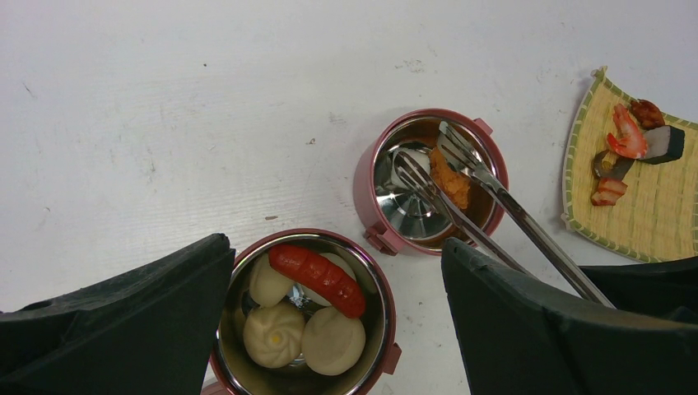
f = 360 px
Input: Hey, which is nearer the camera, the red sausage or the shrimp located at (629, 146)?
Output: The red sausage
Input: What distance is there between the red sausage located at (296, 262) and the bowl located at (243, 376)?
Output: 9.8 cm
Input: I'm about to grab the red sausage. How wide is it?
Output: 2.7 cm
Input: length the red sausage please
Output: 9.2 cm
